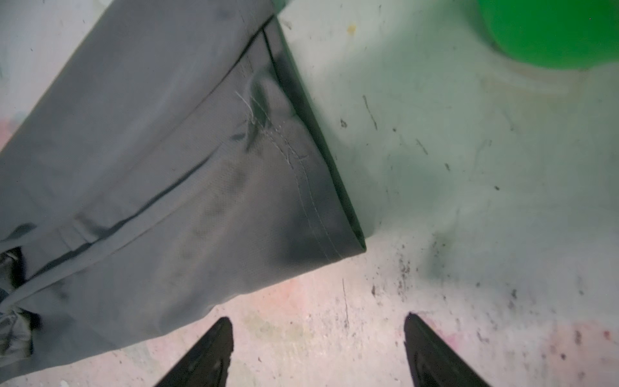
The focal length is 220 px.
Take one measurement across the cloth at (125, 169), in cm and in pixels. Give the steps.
Real size ≈ 23.7 cm
Endpoints: (78, 48), (187, 323)
Apparent size = √((187 - 78)² + (323 - 48)²) = 296 px
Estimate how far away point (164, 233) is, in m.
0.165
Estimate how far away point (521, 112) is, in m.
0.097
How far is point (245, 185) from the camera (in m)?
0.143
